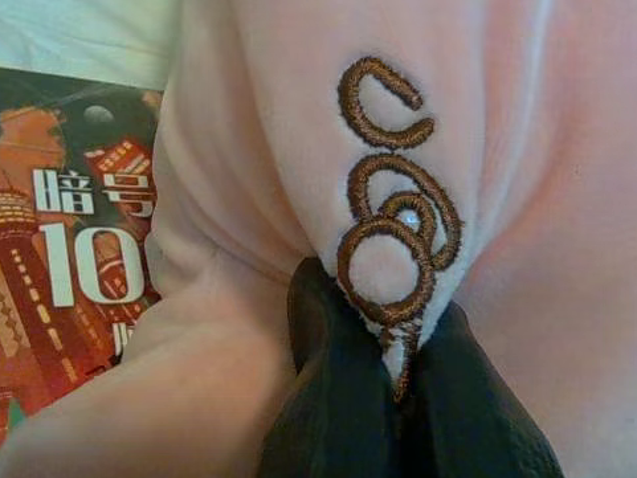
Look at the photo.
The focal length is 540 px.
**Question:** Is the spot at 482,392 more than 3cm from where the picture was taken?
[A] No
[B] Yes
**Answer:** B

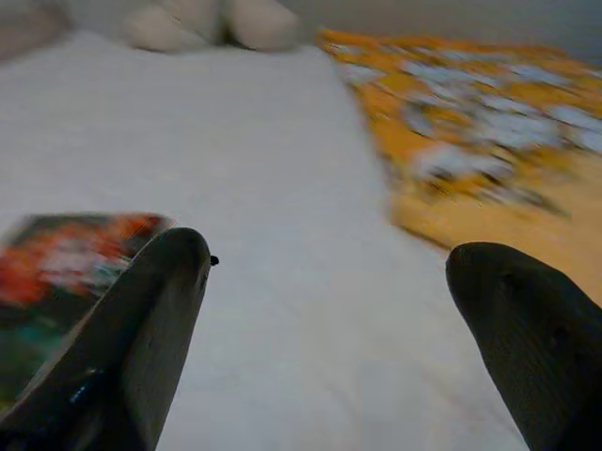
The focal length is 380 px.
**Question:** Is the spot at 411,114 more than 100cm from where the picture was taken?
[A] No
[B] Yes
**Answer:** A

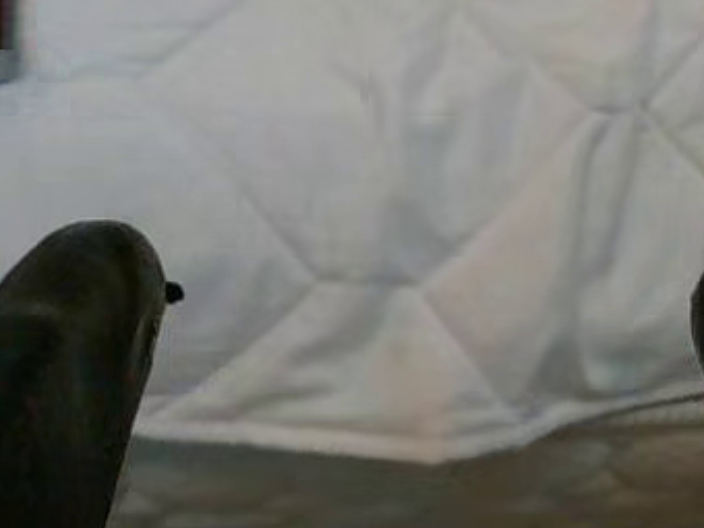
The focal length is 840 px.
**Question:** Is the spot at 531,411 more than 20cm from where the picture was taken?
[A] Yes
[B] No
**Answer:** A

